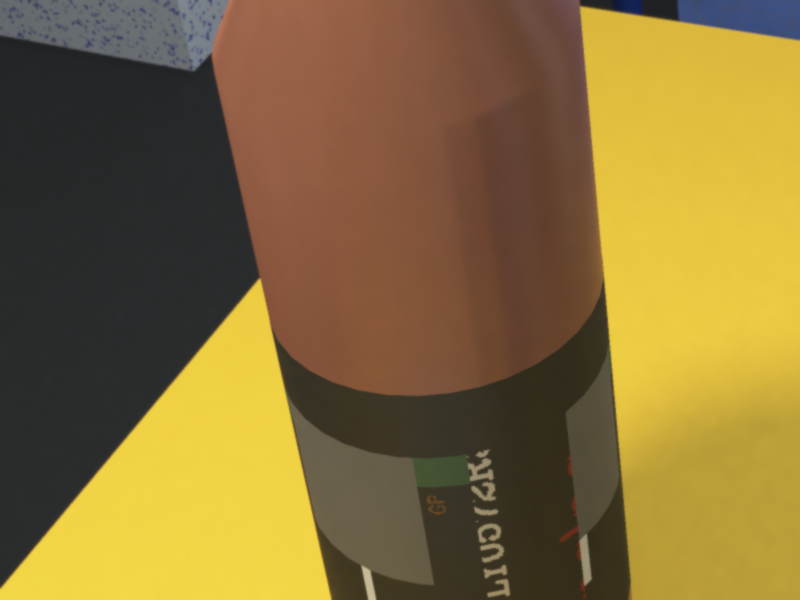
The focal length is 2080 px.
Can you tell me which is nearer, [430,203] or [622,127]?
[430,203]

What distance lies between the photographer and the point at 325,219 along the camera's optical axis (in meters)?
0.478

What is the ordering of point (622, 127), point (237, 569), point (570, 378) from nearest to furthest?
1. point (570, 378)
2. point (237, 569)
3. point (622, 127)

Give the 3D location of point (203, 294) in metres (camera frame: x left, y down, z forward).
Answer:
(0.199, -0.006, 2.100)

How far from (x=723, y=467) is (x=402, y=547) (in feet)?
0.602

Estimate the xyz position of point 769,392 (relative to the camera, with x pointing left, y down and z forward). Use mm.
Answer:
(-128, 32, 718)

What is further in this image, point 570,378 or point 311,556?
point 311,556

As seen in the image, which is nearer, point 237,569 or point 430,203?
point 430,203

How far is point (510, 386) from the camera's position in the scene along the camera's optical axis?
0.509m

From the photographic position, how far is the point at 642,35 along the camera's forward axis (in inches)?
35.50

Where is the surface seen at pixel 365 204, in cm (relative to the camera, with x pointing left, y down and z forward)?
(0.8, -2.2, 47.1)

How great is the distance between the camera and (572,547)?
1.821 ft

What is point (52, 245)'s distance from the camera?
2.198 metres

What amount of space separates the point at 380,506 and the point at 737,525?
0.583ft

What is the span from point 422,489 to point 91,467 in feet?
4.685

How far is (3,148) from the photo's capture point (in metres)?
2.355

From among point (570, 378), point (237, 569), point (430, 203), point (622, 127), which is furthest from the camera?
point (622, 127)

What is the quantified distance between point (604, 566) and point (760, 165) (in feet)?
0.950

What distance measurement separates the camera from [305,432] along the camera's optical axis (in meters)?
0.543

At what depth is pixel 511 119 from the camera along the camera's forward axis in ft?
1.525

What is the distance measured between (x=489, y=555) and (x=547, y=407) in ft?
0.156

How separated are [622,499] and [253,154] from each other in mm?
165

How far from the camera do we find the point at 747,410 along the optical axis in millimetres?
712
